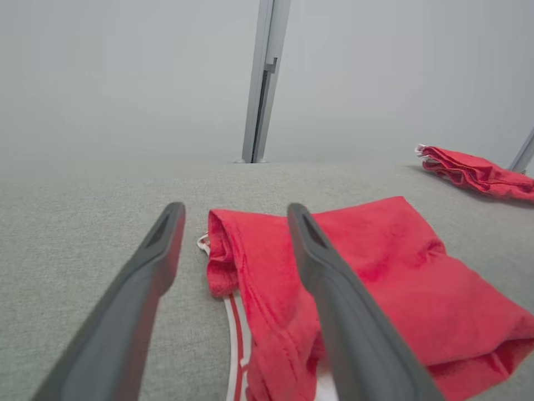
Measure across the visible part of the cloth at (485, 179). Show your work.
Physical size ≈ 5.2 cm
Endpoints: (480, 194), (492, 162)
Apparent size = √((492 - 480)² + (194 - 162)²) = 34 px
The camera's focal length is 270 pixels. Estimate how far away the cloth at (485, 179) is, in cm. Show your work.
Distance from the camera = focal length × physical size / apparent size = 270 × 5.2 / 34 = 41.3 cm
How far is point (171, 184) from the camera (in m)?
0.36
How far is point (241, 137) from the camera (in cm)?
73.8
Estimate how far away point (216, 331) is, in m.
0.19
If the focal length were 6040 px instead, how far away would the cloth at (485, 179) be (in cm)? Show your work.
Distance from the camera = focal length × physical size / apparent size = 6040 × 5.2 / 34 = 923.8 cm
